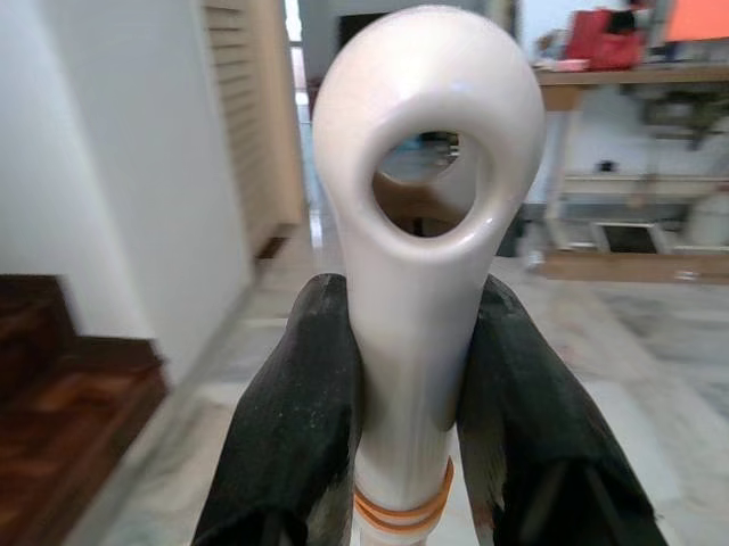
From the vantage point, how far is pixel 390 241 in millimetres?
61

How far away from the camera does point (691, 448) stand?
1.018 m

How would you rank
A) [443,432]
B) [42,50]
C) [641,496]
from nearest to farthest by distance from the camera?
[641,496], [443,432], [42,50]

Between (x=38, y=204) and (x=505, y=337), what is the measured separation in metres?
1.091

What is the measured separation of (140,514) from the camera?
92.6cm

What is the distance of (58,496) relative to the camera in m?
0.805

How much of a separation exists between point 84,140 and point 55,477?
2.002 ft

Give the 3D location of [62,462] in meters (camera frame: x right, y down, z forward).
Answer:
(-0.555, 0.345, 0.841)

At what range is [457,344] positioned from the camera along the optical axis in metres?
0.071

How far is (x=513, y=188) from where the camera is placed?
6.3 cm

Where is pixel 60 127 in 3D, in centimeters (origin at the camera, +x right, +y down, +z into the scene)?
(-56.2, -26.6, 84.7)

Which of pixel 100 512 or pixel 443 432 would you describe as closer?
pixel 443 432

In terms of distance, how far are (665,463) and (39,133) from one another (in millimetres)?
1417

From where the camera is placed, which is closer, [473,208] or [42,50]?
[473,208]

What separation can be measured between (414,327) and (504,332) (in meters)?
0.016

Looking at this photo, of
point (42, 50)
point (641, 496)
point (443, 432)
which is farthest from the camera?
point (42, 50)

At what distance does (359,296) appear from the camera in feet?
0.225

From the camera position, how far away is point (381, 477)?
0.093m

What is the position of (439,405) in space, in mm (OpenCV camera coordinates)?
(12, 23, 80)

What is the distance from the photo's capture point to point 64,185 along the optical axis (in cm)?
89.1

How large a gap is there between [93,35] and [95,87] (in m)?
0.098

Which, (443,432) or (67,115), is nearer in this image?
(443,432)
